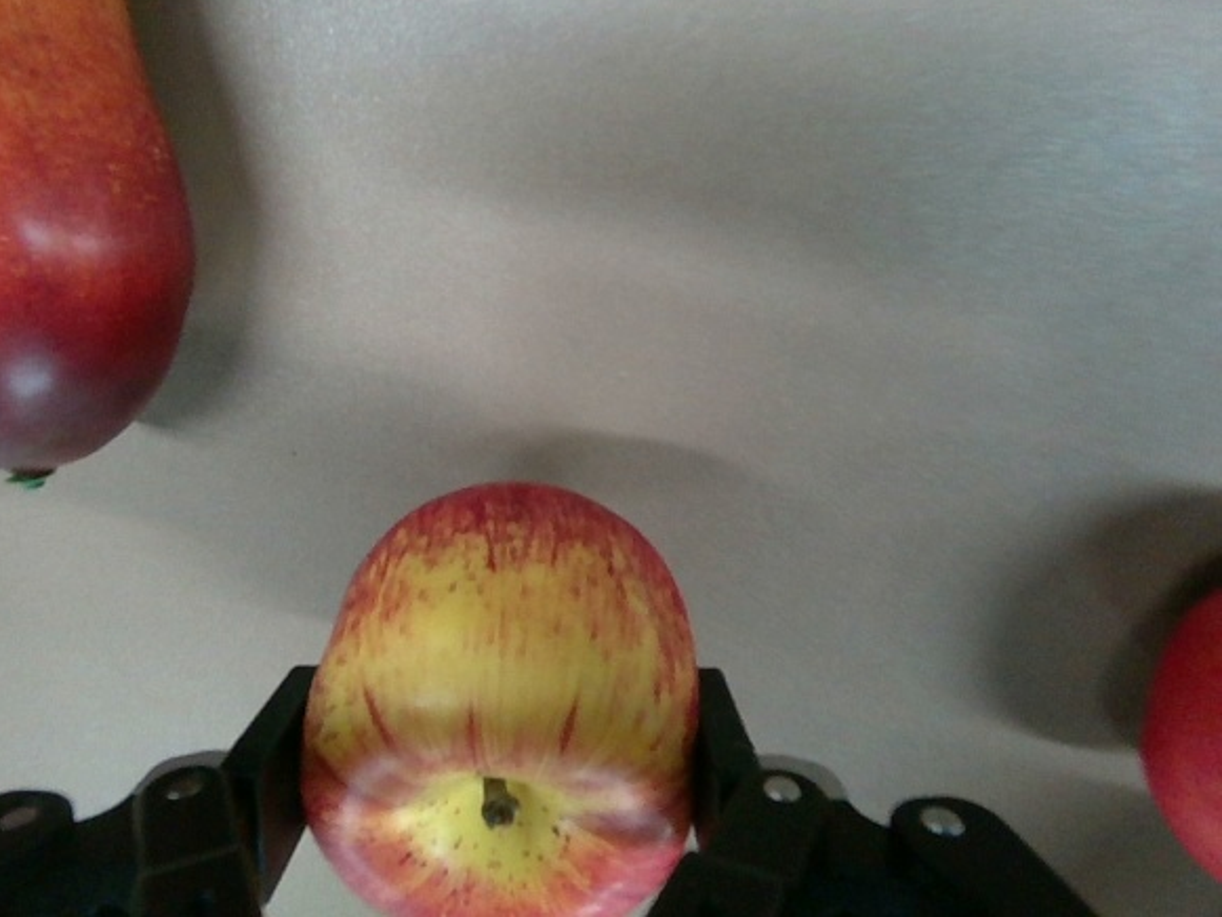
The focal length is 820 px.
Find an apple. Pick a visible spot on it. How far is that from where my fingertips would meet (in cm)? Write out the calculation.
Where the fingertips would meet: at (504, 729), depth ~ 16.4 cm
Apple: at (503, 701), depth ~ 11.7 cm
Forward = object depth - fingertip depth = 11.7 - 16.4 = -4.7 cm
Right of the fingertips ~ 0.3 cm
Down from the fingertips ~ -2.2 cm
Straight-line distance = sqrt(forward**2 + right**2 + down**2) = sqrt((-4.7)**2 + 0.3**2 + (-2.2)**2) = 5.2 cm
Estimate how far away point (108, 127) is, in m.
0.132
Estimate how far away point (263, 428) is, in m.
0.196
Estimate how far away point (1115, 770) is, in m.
0.220
